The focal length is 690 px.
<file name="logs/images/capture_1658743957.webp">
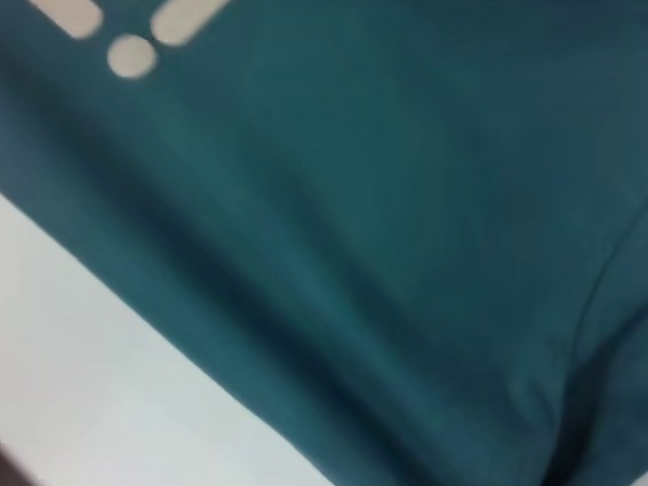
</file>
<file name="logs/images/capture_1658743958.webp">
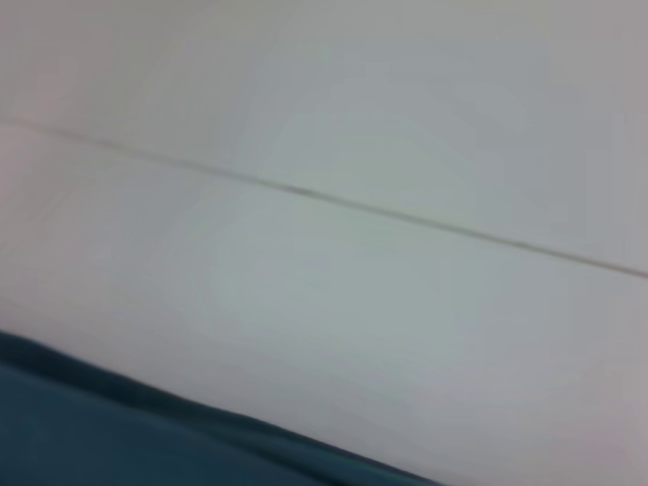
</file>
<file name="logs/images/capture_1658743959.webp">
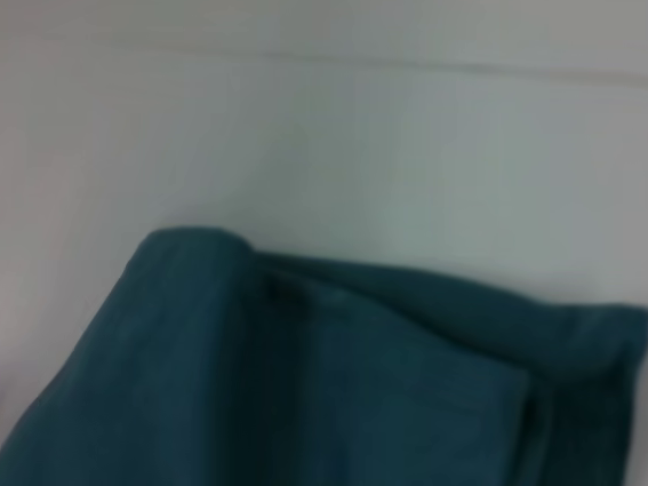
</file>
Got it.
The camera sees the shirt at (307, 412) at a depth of 31.5 cm.
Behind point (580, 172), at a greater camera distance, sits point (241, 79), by 10.9 cm.
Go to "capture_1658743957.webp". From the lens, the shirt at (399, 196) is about 22.2 cm away.
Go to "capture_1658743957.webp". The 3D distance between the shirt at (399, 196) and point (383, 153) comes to 1.5 cm.
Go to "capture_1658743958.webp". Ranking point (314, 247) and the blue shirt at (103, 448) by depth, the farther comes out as point (314, 247).
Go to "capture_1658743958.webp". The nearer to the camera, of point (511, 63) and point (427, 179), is point (427, 179).
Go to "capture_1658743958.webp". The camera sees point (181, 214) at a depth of 34.6 cm.
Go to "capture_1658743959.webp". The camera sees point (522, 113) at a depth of 37.1 cm.
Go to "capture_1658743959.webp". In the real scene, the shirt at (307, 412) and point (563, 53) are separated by 23.9 cm, point to point.
